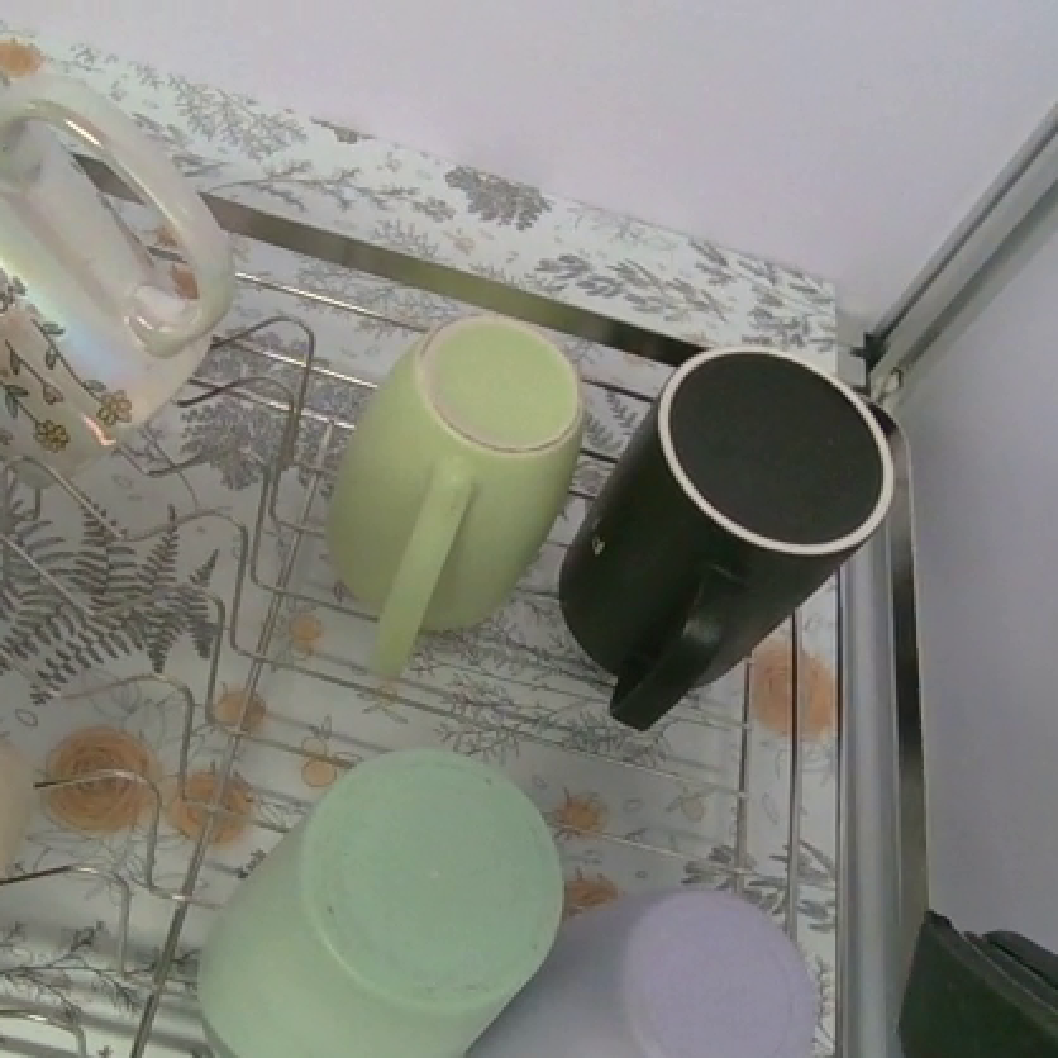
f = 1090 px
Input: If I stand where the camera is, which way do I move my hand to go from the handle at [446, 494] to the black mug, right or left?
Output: right
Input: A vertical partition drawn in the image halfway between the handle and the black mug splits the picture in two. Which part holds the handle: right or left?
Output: left
